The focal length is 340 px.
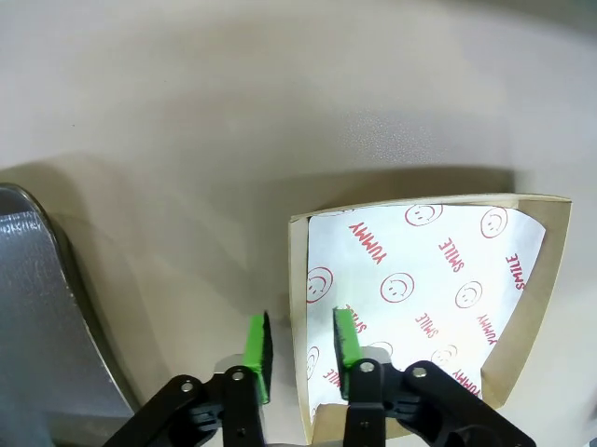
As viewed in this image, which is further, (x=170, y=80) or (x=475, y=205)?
(x=475, y=205)

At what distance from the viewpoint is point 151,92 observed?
0.125 metres

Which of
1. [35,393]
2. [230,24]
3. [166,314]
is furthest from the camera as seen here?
[35,393]

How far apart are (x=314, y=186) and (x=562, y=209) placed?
0.387 ft

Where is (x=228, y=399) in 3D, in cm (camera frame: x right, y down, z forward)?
(-2.0, 4.9, 8.7)

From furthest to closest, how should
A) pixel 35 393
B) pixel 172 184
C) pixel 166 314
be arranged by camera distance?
1. pixel 35 393
2. pixel 166 314
3. pixel 172 184

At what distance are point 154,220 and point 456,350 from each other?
0.183m

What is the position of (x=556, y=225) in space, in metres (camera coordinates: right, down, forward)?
(0.123, -0.001, 0.128)

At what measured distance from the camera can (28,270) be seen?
0.148 metres

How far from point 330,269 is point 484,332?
0.111 meters

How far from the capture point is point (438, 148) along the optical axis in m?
0.140

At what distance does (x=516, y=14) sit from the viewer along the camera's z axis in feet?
0.384

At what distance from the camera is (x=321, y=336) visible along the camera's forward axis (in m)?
0.167

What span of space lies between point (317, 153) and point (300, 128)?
12 mm

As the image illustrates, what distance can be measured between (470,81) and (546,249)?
0.090m

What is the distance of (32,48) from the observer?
4.34 inches

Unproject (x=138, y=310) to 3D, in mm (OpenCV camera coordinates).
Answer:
(-84, 43, 161)

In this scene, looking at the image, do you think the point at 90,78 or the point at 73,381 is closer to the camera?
the point at 90,78

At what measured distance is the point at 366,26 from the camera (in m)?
0.121

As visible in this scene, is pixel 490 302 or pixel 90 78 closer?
pixel 90 78

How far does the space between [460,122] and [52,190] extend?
198 millimetres

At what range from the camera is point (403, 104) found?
133 millimetres

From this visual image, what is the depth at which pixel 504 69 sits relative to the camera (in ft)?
0.418
